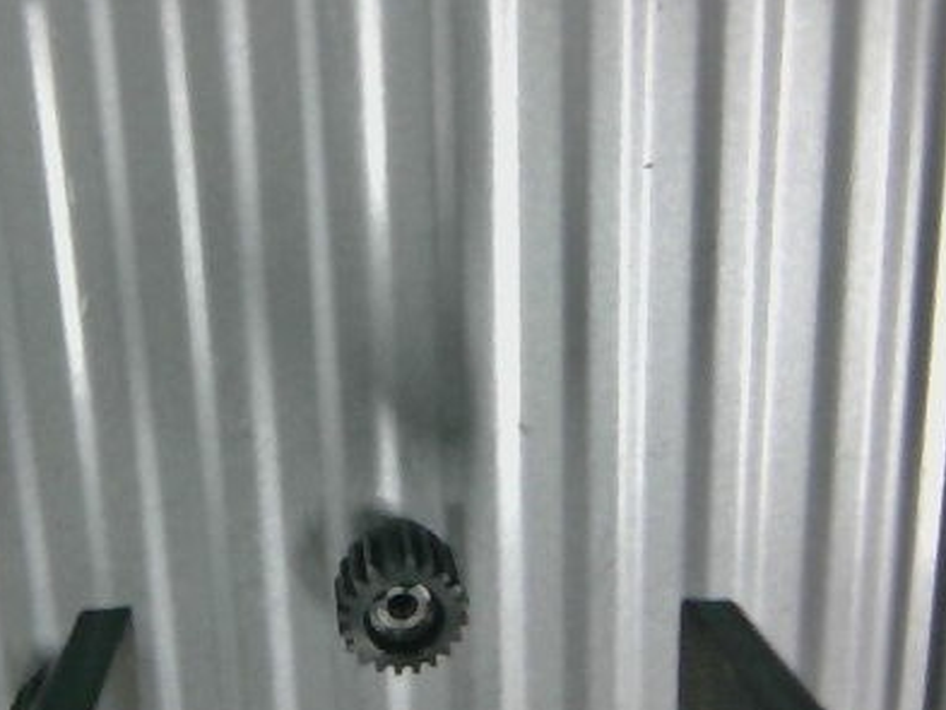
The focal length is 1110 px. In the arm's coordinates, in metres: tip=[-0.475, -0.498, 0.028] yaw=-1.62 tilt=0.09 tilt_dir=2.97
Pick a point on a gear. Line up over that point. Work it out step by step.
Gear: pixel (403, 600)
Spot straight below the gripper: (398, 592)
Gap right in the picture: about 0.001 m
Gap up in the picture: about -0.005 m
Picture right, in the arm's axes = (cos(yaw), sin(yaw)) = (cos(-1.62), sin(-1.62)) = (-0.049, -0.999)
Picture up, in the arm's axes = (-sin(yaw), cos(yaw)) = (0.999, -0.049)
Move = gap right * picture right + gap up * picture up = 0.001 * (-0.049, -0.999) + (-0.005) * (0.999, -0.049) = (-0.005, -0.001) m
New position = tip + move = (-0.475, -0.498) + (-0.005, -0.001) = (-0.480, -0.499) m
Distance to move = sqrt((-0.005)^2 + (-0.001)^2) = 0.005 m
Lined up to begin with (within 0.02 m)? 0.005 < 0.02, so yes
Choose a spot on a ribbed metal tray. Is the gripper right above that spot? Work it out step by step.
Ribbed metal tray: pixel (525, 138)
Spot straight below the gripper: (398, 592)
Gap right in the picture: about 0.021 m
Gap up in the picture: about 0.071 m
Picture right, in the arm's axes = (cos(yaw), sin(yaw)) = (cos(-1.62), sin(-1.62)) = (-0.049, -0.999)
Picture up, in the arm's axes = (-sin(yaw), cos(yaw)) = (0.999, -0.049)
Move = gap right * picture right + gap up * picture up = 0.021 * (-0.049, -0.999) + 0.071 * (0.999, -0.049) = (0.070, -0.024) m
New position = tip + move = (-0.475, -0.498) + (0.070, -0.024) = (-0.405, -0.522) m
Distance to move = sqrt(0.070^2 + (-0.024)^2) = 0.074 m
Lined up (within 0.02 m)? 0.074 >= 0.02, so no
